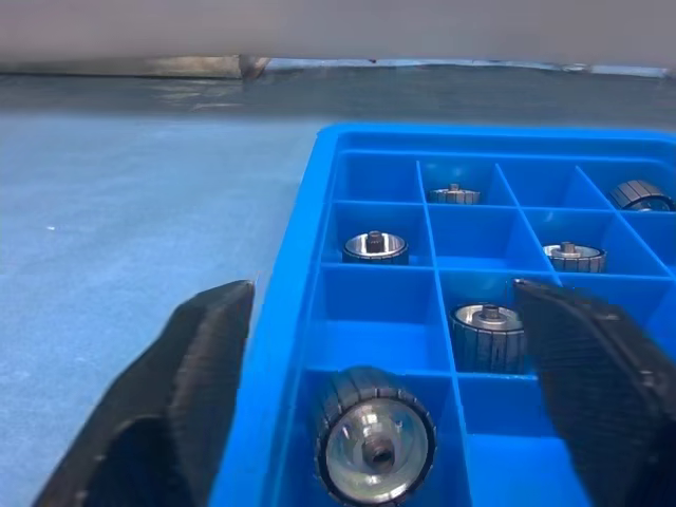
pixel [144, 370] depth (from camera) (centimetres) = 6.5
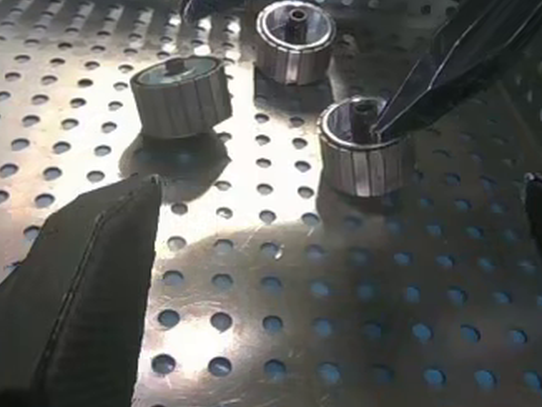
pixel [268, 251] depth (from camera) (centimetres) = 21.4
